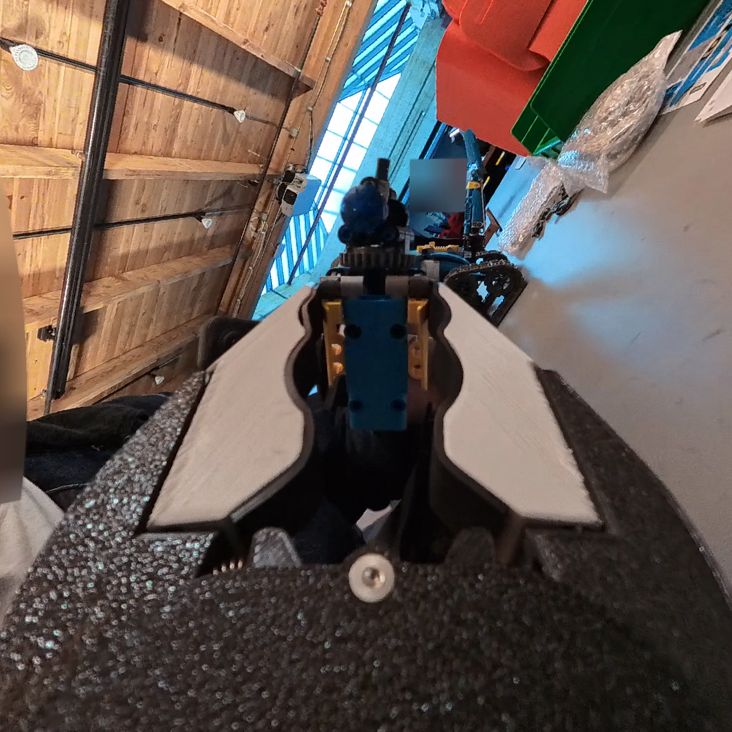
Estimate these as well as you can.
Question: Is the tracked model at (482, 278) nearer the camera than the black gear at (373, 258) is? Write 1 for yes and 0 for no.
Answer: 0

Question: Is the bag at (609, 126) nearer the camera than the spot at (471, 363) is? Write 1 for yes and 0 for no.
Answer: 0

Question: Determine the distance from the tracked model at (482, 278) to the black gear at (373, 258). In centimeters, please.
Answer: 36.9 cm

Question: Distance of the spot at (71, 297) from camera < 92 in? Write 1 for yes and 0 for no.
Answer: 0

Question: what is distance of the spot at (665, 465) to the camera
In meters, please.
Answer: 0.149 m

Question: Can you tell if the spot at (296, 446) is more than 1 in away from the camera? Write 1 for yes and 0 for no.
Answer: 1

